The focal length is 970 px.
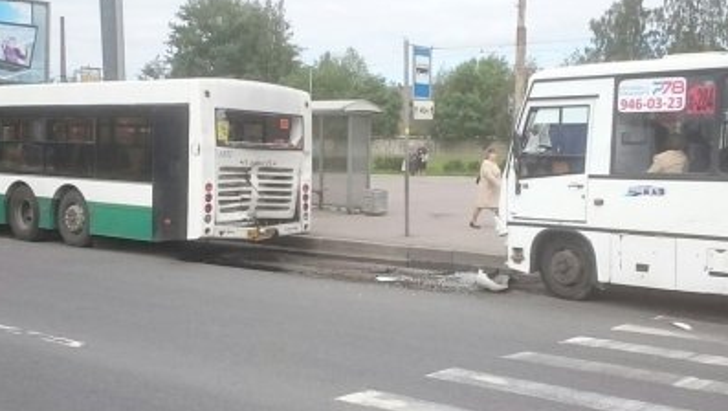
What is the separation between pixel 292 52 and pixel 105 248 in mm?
54022

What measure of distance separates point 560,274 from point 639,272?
1.06 meters

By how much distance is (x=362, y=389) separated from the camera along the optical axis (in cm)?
687

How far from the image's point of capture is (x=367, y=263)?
49.7 feet

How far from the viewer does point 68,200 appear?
54.5ft

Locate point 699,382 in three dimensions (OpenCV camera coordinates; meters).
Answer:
(2.53, 1.33, 7.30)

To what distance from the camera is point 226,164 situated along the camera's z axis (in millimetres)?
14748

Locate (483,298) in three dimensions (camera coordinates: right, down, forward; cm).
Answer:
(143, 111, 1166)

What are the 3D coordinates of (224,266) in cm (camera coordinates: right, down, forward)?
(-208, 92, 1456)

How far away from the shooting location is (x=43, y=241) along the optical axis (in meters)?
17.2

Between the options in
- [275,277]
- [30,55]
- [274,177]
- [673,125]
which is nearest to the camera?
[673,125]

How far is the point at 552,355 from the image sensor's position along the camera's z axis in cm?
825

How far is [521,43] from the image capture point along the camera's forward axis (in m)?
27.6

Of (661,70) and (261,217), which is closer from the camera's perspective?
(661,70)

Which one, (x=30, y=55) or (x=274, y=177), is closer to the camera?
(x=274, y=177)

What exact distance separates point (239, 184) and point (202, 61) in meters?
52.1

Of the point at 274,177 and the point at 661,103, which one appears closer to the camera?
the point at 661,103

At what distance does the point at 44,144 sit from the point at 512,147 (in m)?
8.73

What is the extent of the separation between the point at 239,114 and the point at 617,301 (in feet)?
21.6

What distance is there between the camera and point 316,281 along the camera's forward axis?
12.8 metres

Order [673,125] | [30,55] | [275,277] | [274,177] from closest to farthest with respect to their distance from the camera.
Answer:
1. [673,125]
2. [275,277]
3. [274,177]
4. [30,55]

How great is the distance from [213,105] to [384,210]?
7796mm

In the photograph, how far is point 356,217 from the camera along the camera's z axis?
68.9 feet
